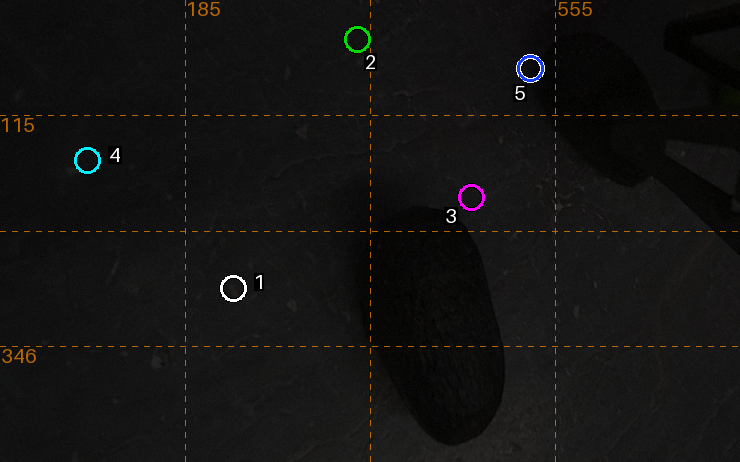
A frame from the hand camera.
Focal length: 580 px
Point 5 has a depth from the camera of 30.5 cm.
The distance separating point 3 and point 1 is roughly 11.1 cm.
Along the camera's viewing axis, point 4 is 24.2 cm out.
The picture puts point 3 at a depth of 28.8 cm.
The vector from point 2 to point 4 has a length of 11.2 cm.
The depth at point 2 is 27.5 cm.
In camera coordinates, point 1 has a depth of 25.4 cm.
